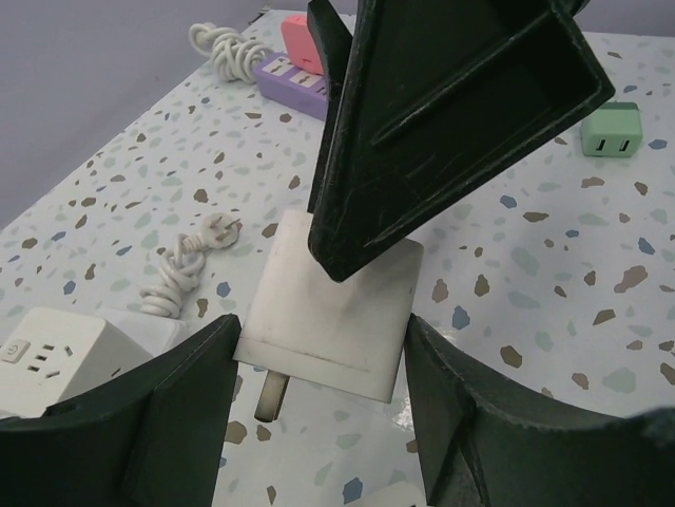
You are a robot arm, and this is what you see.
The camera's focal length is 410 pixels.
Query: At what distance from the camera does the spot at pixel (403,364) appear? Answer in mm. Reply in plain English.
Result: 278mm, roughly.
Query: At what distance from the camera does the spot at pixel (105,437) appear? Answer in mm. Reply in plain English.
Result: 62mm, roughly.
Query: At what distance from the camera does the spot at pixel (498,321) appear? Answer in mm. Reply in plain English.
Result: 287mm, roughly.
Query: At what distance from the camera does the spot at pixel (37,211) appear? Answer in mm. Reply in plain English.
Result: 459mm, roughly.
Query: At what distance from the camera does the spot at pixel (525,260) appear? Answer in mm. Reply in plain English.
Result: 313mm, roughly.
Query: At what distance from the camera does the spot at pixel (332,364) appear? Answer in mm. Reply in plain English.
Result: 128mm, roughly.
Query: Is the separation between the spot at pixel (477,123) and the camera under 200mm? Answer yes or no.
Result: yes
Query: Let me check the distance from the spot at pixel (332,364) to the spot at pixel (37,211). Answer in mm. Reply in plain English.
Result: They're about 483mm apart.
